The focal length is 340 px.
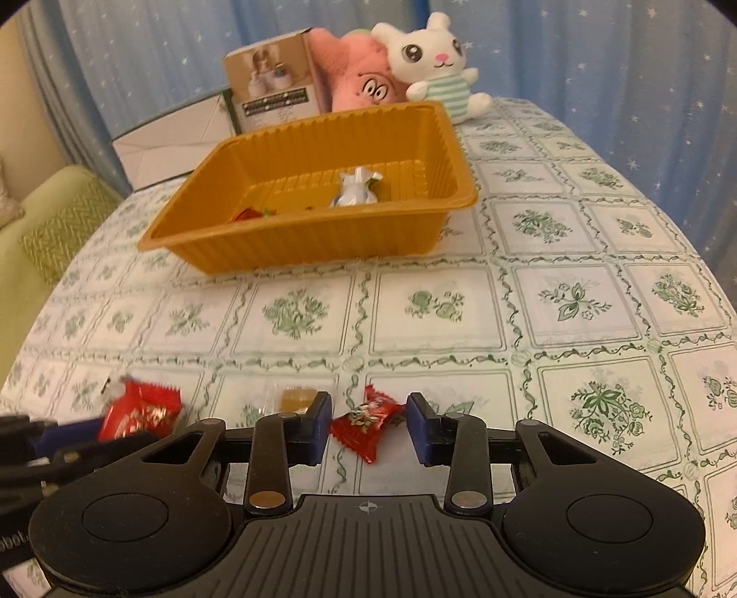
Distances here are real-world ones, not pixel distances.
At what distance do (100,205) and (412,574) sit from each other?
4.583 ft

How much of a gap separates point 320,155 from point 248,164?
0.299ft

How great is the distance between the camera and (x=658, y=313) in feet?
0.596

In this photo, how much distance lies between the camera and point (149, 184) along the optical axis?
521mm

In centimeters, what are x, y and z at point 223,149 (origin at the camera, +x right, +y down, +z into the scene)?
(-17.4, -20.3, 35.3)

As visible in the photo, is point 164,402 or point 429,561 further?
point 164,402

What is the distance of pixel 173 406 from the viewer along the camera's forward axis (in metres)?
0.143

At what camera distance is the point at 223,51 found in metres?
0.622

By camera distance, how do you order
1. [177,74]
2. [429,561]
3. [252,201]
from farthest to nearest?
[177,74] > [252,201] > [429,561]

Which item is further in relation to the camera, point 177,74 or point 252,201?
point 177,74

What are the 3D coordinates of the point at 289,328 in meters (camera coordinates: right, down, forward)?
(-0.054, 0.007, 0.235)

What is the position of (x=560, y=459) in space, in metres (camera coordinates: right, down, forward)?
(0.048, 0.035, 0.071)

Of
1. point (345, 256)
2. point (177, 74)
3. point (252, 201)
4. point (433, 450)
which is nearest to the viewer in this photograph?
point (433, 450)

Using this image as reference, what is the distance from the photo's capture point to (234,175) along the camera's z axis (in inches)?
14.47

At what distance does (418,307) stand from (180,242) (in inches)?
7.18

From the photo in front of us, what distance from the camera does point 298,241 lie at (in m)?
0.247

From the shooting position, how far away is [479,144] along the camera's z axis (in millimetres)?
379

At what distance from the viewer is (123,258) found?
1.190 feet

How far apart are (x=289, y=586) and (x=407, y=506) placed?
0.088ft

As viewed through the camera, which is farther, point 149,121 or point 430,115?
point 149,121

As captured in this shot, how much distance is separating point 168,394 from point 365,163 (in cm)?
31.9

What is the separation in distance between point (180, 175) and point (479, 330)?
0.572 m

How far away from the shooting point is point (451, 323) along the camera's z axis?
0.213 metres
